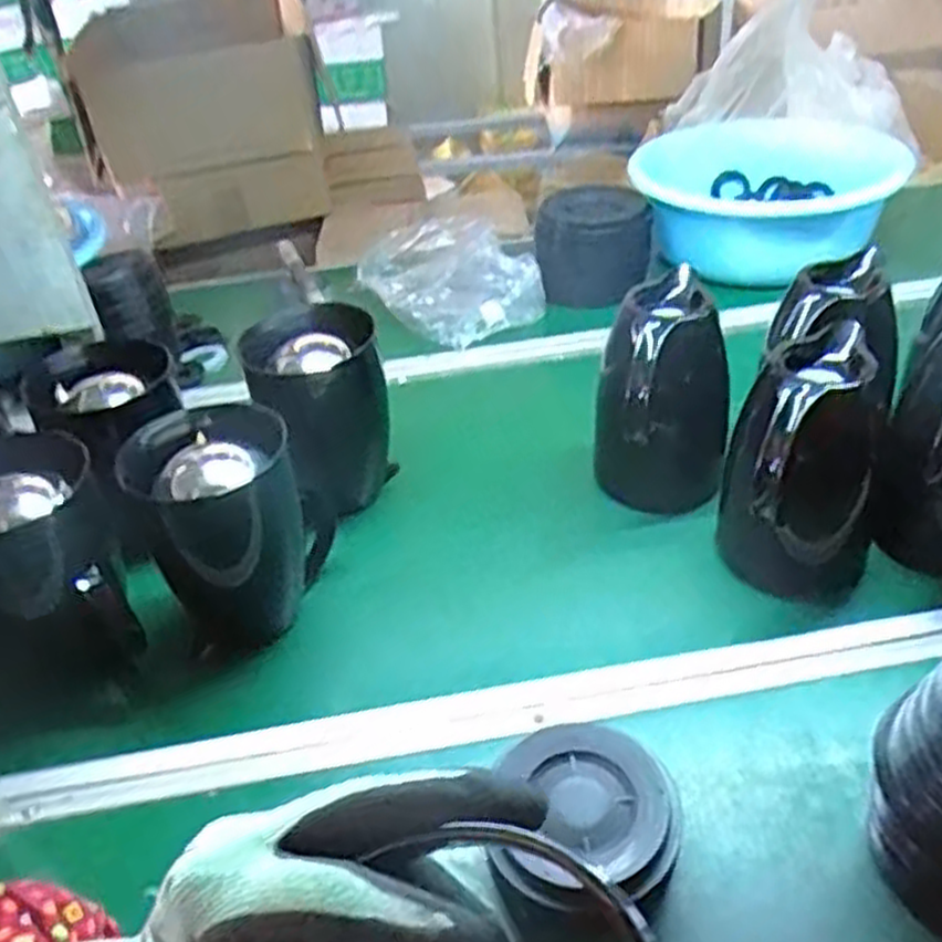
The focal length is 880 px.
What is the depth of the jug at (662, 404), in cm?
83.8
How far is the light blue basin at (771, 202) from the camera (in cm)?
128.9
